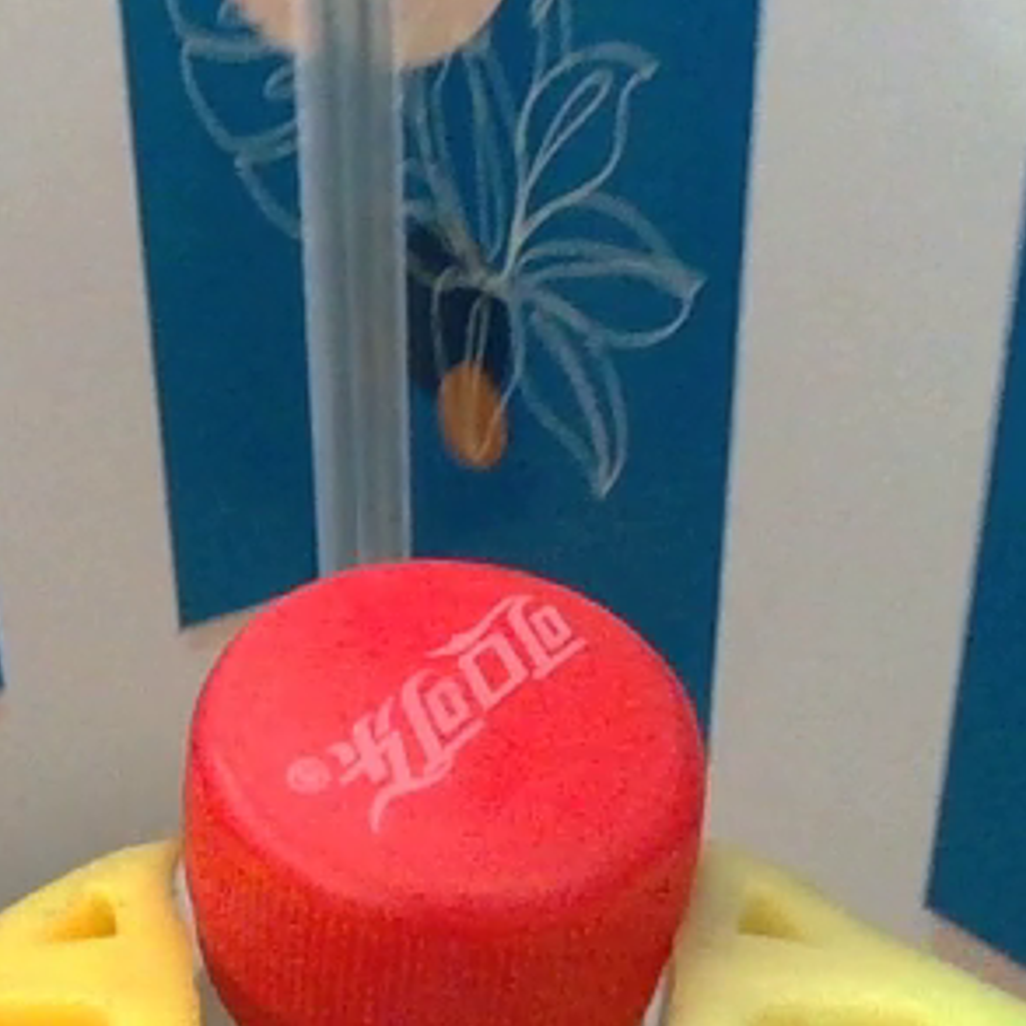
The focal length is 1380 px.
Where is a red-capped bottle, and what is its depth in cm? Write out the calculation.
Position in the image: (442, 786)
Opposite edges: (194, 922), (677, 922)
Size in pixels = 677 - 194 = 483 px
True size: about 2.6 cm
Depth = focal length * true size / size in pixels = 1380 * 2.6 / 483 = 7.4 cm
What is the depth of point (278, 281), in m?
0.788
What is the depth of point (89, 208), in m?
0.711
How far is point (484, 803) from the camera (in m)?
0.069
